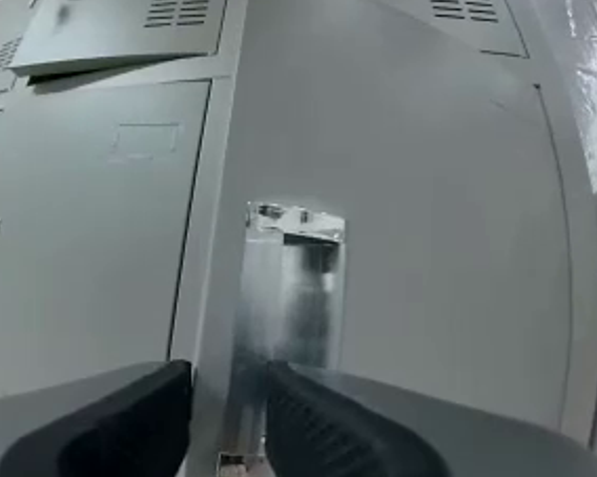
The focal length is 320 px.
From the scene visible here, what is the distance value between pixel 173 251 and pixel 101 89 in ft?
0.64

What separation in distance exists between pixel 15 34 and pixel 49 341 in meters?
0.47

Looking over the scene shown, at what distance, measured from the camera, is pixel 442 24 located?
25.6 centimetres

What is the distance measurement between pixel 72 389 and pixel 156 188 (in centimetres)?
19.7

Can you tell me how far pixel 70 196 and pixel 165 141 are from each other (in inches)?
4.09

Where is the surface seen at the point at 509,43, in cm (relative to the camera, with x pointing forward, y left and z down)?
(24.9, -20.5, -17.3)

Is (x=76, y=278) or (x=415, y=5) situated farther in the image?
(x=415, y=5)

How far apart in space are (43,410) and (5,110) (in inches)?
16.70

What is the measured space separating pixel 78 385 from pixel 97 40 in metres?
0.35

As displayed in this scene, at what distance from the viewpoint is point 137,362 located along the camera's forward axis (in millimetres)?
212

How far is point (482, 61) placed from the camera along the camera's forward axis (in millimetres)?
245

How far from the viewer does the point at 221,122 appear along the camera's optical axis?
24.6cm

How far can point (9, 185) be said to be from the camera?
0.805ft

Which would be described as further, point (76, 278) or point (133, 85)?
point (133, 85)

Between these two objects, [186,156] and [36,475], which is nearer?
[36,475]

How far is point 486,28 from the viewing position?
0.25 m

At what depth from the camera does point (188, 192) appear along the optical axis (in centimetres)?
23.6

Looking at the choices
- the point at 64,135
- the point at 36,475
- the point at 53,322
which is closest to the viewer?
the point at 36,475

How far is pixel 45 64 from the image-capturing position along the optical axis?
0.823 feet

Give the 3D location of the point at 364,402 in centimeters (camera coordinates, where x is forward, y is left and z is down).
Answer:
(8.0, -1.8, 4.2)

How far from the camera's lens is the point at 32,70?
0.26 metres

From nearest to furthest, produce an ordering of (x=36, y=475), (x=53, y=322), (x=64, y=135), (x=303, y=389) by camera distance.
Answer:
(x=36, y=475) → (x=303, y=389) → (x=53, y=322) → (x=64, y=135)

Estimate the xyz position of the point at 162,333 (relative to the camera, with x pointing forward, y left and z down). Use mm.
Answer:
(217, 97, 72)
